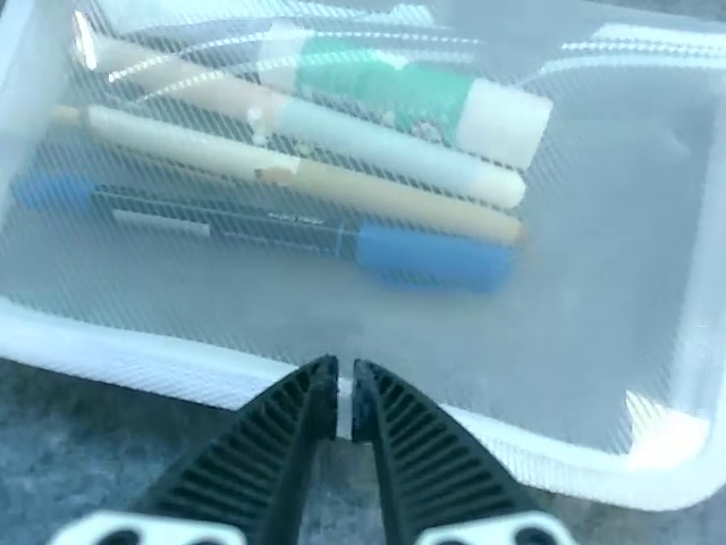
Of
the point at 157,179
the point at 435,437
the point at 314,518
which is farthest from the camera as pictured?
the point at 157,179

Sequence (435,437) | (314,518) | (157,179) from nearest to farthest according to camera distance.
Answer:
(435,437)
(314,518)
(157,179)

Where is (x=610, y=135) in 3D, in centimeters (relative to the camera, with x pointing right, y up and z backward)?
(6.7, 3.9, -14.6)

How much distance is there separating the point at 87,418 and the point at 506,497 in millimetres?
112

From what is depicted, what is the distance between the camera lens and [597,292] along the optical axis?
138 mm

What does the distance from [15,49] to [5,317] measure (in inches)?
3.35

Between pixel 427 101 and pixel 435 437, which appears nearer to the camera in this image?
pixel 435 437

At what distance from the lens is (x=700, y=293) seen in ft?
0.448

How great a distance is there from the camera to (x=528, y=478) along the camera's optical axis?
0.127 meters

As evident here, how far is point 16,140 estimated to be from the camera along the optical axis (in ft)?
0.497

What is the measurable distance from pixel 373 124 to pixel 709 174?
9.5cm

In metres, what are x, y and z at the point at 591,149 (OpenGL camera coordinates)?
(0.061, 0.035, -0.145)

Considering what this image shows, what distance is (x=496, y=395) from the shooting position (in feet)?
0.440

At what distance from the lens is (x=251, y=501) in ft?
0.265

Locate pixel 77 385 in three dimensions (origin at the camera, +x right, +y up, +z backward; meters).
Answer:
(-0.081, -0.030, -0.139)

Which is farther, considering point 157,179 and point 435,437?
point 157,179

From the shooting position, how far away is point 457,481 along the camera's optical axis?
0.280ft

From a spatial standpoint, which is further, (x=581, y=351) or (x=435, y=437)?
(x=581, y=351)

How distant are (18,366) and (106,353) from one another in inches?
1.06

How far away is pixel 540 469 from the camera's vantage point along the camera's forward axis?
0.419 ft

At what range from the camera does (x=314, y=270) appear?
0.142m

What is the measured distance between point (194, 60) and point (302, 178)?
0.051 metres

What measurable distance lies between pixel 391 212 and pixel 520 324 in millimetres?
46
